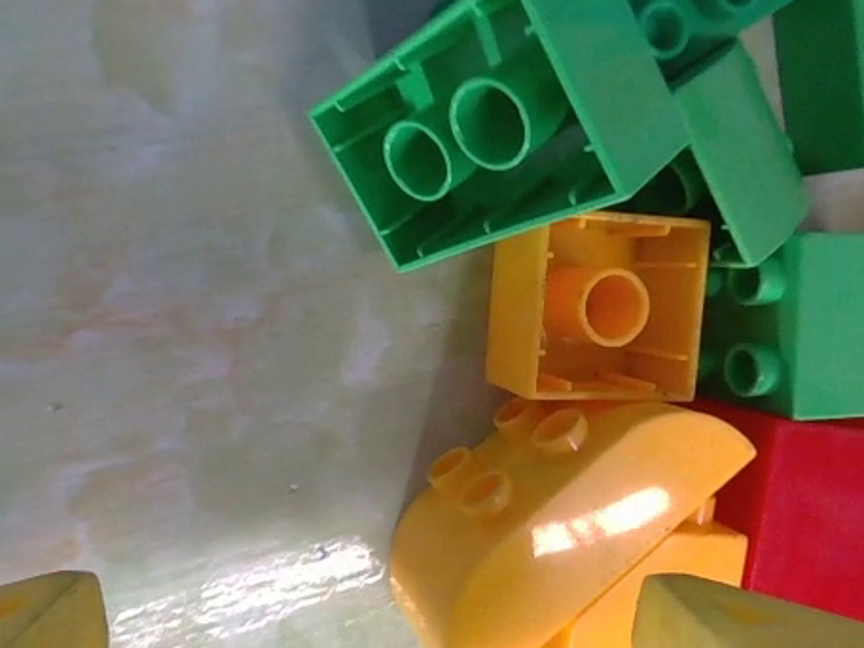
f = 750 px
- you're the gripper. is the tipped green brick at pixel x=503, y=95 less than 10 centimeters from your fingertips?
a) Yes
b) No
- a)
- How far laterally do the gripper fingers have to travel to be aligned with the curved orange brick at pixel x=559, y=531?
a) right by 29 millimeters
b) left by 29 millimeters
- a)
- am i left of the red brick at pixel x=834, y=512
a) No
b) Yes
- b)
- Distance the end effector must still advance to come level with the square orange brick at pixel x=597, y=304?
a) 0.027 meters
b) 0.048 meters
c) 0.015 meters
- b)
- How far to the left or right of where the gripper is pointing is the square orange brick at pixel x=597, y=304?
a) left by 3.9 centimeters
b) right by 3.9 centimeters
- b)
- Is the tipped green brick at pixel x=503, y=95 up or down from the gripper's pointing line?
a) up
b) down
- a)
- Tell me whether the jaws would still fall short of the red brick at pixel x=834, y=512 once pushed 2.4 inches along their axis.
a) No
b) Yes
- a)
